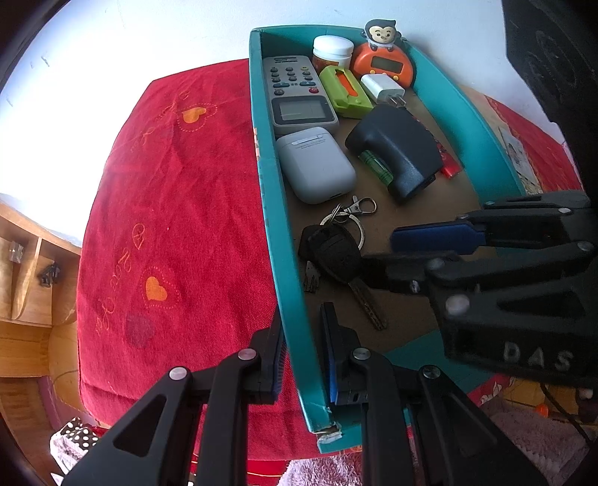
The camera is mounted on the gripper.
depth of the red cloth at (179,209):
15.1cm.
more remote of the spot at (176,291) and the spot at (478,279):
The spot at (176,291).
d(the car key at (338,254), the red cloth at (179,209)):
11.8cm.
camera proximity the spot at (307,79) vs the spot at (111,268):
The spot at (111,268).
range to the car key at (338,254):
13.7cm.
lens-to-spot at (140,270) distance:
13.8cm.
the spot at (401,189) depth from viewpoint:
14.5cm.
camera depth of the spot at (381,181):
15.6cm.
